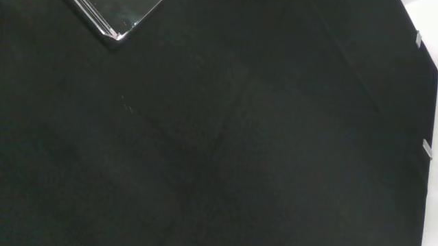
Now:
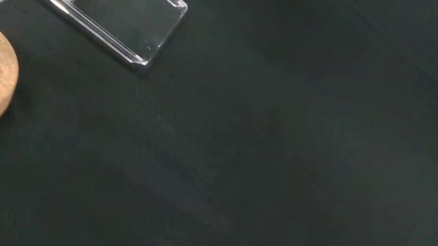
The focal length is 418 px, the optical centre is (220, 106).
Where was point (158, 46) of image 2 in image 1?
[135, 24]
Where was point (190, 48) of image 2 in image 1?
[165, 32]
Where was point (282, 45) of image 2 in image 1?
[252, 47]
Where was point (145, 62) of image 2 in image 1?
[119, 37]
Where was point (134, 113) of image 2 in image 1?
[98, 87]
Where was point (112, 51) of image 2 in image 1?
[87, 18]
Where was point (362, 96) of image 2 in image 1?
[312, 111]
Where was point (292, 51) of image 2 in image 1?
[259, 55]
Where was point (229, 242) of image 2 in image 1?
[164, 229]
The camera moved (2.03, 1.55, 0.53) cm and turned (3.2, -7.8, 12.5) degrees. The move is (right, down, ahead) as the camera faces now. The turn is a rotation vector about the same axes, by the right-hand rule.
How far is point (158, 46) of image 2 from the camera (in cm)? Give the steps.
Match in image 1: (135, 24)
Lens distortion: small
Corrected for the turn = (135, 24) rotated by (-3.2, 7.8, -12.5) degrees = (180, 63)
Shift in x = 180 − 158 = 22 px
Pixels from centre = 180 − 220 = -40 px
Depth = (focal length × move right − pixels from centre × move ahead) ÷ shift = (418 × 2.03 − (-40) × 0.53) ÷ 22 = (848.54 − (-21.2)) ÷ 22 = 869.74 ÷ 22 = 39.5 cm
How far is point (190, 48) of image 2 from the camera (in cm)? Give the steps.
Match in image 1: (165, 32)
Lens distortion: small
Corrected for the turn = (165, 32) rotated by (-3.2, 7.8, -12.5) degrees = (210, 64)
Shift in x = 210 − 190 = 20 px
Pixels from centre = 210 − 220 = -10 px
Depth = (focal length × move right − pixels from centre × move ahead) ÷ shift = (418 × 2.03 − (-10) × 0.53) ÷ 20 = (848.54 − (-5.3)) ÷ 20 = 853.84 ÷ 20 = 42.7 cm
